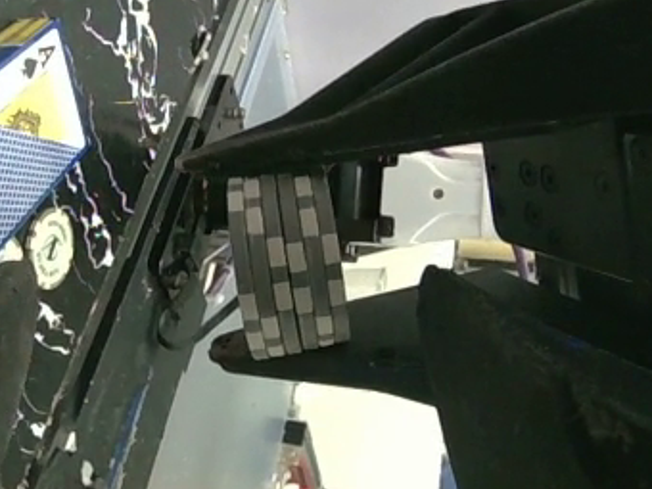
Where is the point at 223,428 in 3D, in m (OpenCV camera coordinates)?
(-0.093, 0.164, 0.681)

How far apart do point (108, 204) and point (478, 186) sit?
0.23 m

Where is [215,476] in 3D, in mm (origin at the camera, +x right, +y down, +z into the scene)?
(-98, 204, 671)

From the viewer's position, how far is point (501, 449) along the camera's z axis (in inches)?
4.17

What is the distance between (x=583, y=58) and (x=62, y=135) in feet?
0.84

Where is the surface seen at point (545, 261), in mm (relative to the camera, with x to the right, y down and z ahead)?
(54, 4, 196)

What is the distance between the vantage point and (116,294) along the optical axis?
1.452 feet

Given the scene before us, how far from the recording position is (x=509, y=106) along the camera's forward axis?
0.13 meters

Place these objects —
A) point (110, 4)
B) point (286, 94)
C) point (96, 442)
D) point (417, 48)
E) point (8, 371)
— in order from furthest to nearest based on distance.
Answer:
point (286, 94), point (96, 442), point (110, 4), point (417, 48), point (8, 371)

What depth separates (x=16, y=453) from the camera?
34.8 centimetres

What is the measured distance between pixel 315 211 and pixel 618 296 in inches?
3.06

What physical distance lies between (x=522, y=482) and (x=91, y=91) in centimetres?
34.5

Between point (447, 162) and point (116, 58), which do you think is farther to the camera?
point (447, 162)

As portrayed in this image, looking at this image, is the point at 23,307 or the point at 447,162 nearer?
the point at 23,307

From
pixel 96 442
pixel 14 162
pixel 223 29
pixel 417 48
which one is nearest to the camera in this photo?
pixel 417 48

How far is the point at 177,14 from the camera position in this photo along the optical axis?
1.642 ft

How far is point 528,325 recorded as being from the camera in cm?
11.2

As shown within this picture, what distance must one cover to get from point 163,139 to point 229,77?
13.2cm

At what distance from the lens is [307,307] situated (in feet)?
0.49

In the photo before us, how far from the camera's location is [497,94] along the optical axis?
13.3cm

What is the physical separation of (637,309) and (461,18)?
0.242 feet

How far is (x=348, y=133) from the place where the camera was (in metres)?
0.15

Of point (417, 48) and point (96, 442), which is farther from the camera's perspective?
point (96, 442)
